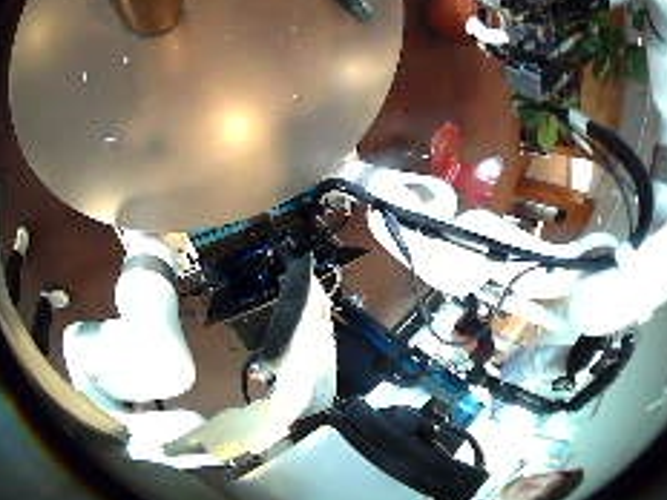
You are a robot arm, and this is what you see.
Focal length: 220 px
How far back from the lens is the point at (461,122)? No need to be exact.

The point at (461,122) lies at roughly 197 centimeters from the camera.

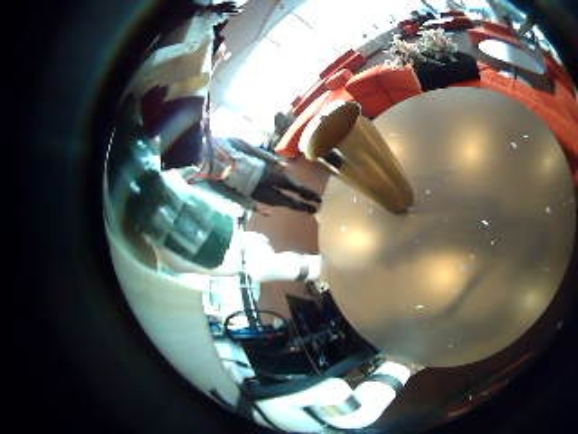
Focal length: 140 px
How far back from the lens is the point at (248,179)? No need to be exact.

The point at (248,179) lies at roughly 102 centimeters from the camera.

